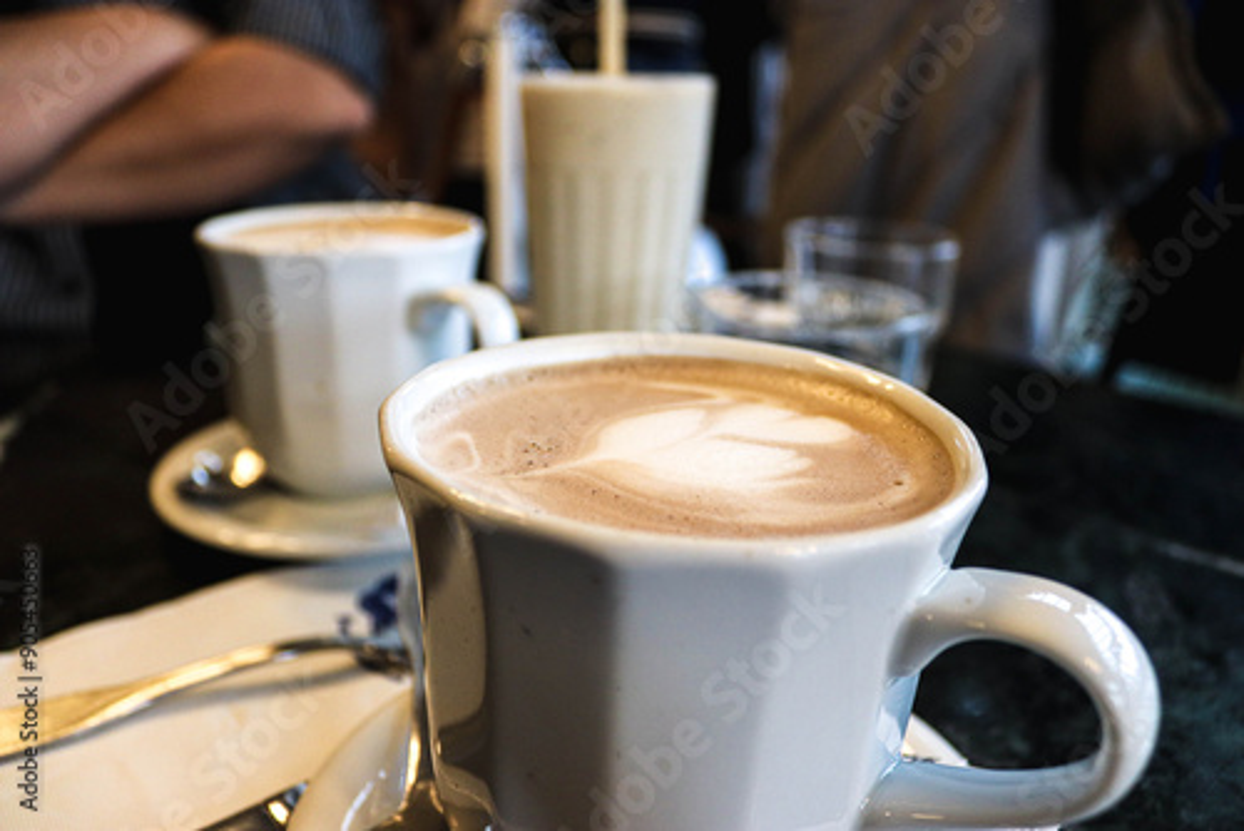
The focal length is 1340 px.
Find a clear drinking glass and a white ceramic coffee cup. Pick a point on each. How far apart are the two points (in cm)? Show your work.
Clear drinking glass: pixel (872, 289), depth ~ 52.0 cm
White ceramic coffee cup: pixel (339, 327), depth ~ 37.2 cm
Offset across the image ~ 17.7 cm
Depth offset = 52.0 - 37.2 = 14.8 cm
Total distance = sqrt(offset across the image**2 + depth offset**2) = sqrt(17.7**2 + 14.8**2) = 23.1 cm
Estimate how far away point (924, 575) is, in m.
0.233
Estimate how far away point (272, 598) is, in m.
0.343
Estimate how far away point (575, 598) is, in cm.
22.6
